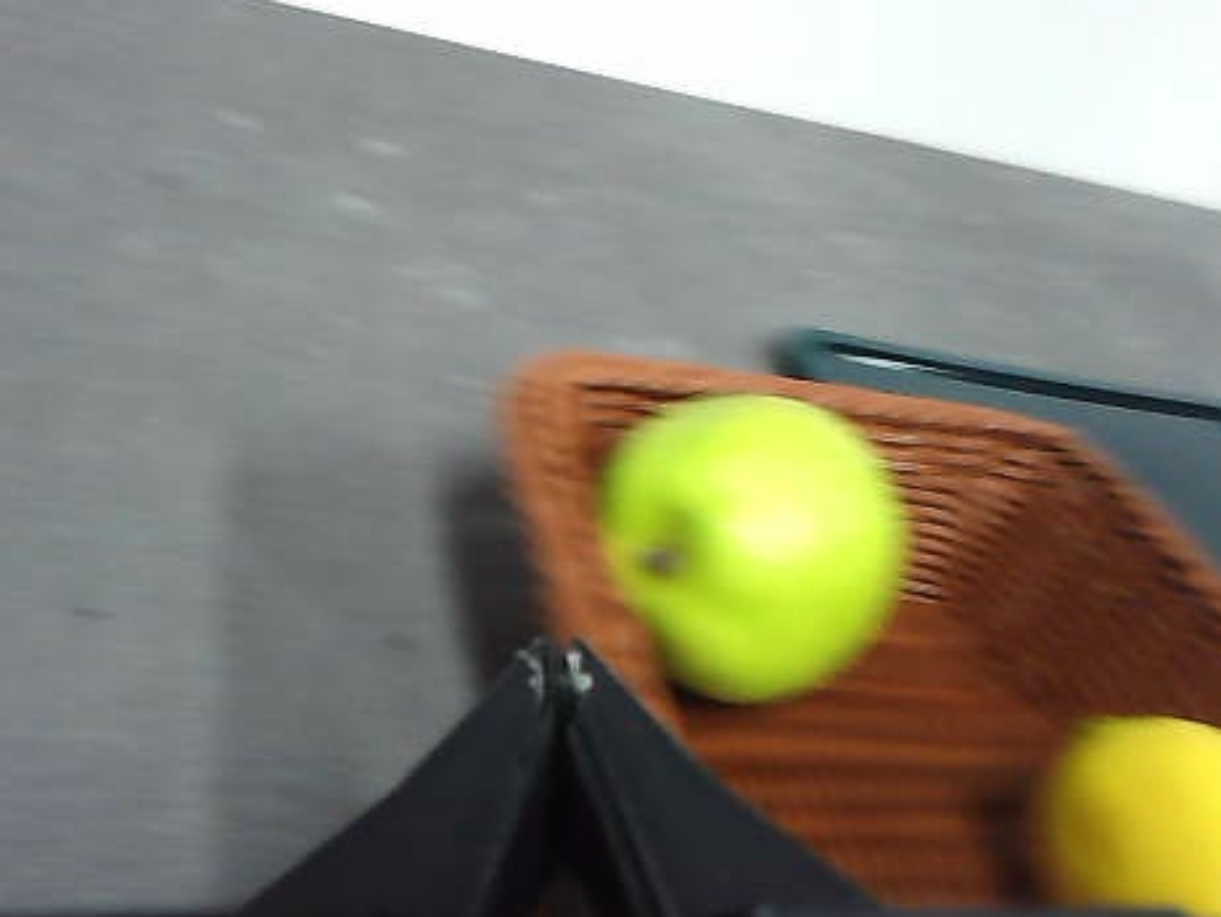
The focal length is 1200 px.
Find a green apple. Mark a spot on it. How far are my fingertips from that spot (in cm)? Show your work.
Where the fingertips would meet: pixel (558, 682), depth: about 13.3 cm
Green apple: pixel (746, 511), depth: about 25.9 cm
Ahead = object depth - fingertip depth = 25.9 - 13.3 = 12.6 cm
Right of the fingertips: about 4.1 cm
Down from the fingertips: about -1.2 cm
Distance = sqrt(ahead^2 + right^2 + down^2) = sqrt(12.6^2 + 4.1^2 + (-1.2)^2) = 13.3 cm
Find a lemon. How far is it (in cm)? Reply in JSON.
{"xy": [1164, 809], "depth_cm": 24.6}
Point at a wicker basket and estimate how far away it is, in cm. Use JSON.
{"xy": [1058, 603], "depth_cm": 35.0}
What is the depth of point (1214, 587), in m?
0.32
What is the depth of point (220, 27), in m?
0.64
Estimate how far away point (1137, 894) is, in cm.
23.9
